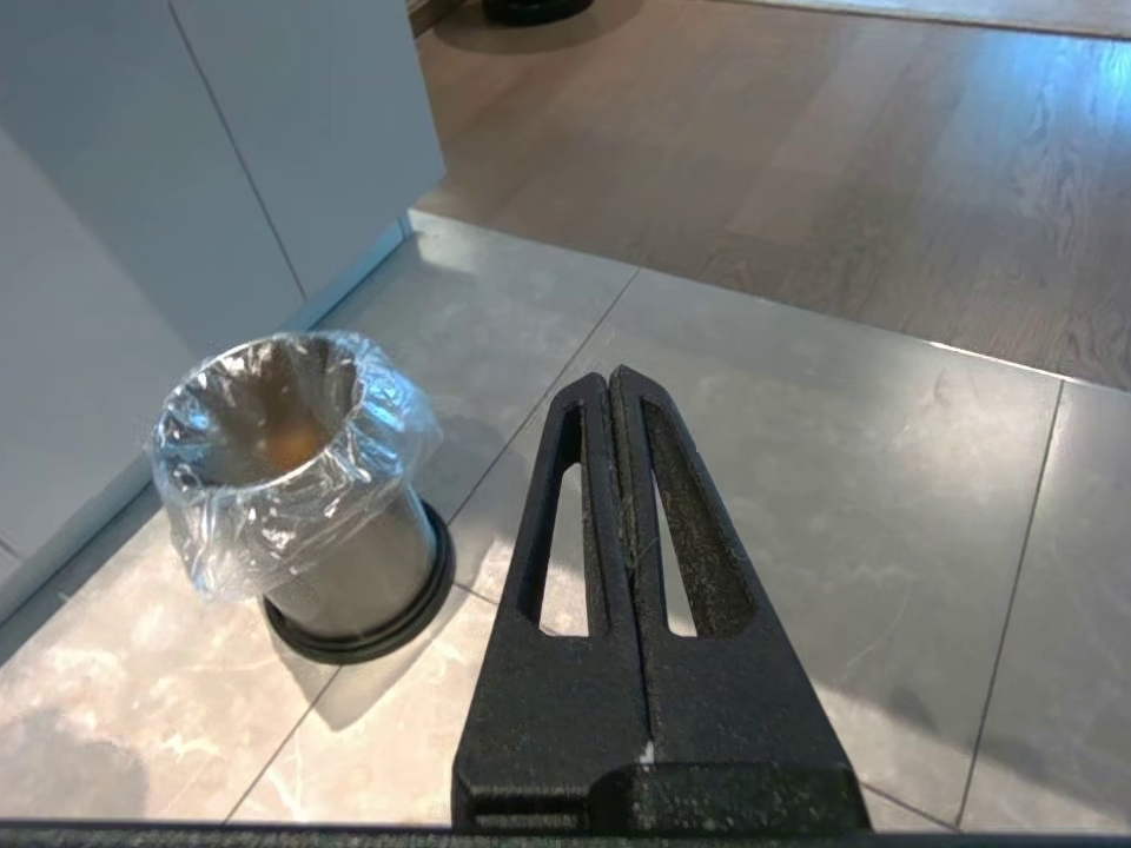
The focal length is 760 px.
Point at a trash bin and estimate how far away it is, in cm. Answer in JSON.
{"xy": [296, 431], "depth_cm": 76.5}
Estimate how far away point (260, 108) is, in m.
0.895
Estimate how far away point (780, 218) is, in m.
1.202
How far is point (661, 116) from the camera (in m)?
1.434
